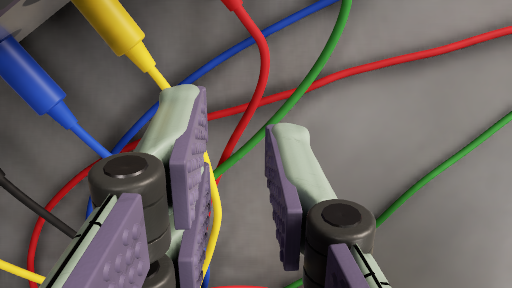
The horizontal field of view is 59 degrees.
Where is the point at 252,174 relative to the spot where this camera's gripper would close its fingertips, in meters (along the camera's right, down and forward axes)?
(0.004, 0.006, 0.106)

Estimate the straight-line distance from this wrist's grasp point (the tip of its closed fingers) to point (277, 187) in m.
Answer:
0.019

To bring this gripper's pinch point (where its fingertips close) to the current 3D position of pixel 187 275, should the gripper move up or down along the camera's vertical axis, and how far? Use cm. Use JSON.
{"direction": "down", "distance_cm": 2.2}

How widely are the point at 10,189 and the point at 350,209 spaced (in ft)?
0.499

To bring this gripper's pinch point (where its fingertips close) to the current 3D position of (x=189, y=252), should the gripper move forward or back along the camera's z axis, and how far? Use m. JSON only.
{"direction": "back", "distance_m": 0.024}

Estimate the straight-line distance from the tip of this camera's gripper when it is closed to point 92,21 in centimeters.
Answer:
7.9

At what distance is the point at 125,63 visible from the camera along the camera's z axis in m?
0.212

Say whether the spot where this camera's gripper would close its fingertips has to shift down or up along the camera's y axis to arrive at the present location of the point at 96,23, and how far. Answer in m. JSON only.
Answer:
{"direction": "up", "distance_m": 0.052}

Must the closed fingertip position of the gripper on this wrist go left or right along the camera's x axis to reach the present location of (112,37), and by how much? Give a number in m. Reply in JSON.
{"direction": "left", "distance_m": 0.045}

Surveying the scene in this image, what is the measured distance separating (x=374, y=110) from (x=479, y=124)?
55 mm

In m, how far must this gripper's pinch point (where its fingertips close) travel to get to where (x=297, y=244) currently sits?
0.033

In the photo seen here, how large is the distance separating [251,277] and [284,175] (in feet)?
0.547

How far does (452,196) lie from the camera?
0.249 m

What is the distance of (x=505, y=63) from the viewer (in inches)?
8.62

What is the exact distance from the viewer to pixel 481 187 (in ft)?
0.812

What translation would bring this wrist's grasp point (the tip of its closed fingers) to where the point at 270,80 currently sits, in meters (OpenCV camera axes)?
(0.012, -0.040, 0.085)

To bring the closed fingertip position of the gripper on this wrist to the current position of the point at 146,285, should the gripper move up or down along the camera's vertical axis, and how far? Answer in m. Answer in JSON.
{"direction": "down", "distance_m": 0.021}

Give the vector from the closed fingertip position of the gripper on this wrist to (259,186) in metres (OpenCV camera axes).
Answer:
(0.007, 0.013, 0.109)

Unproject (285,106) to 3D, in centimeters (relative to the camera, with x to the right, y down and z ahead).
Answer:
(1.2, -1.5, 18.8)

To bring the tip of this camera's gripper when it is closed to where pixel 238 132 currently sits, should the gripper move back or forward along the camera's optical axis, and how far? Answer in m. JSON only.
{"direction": "forward", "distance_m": 0.061}
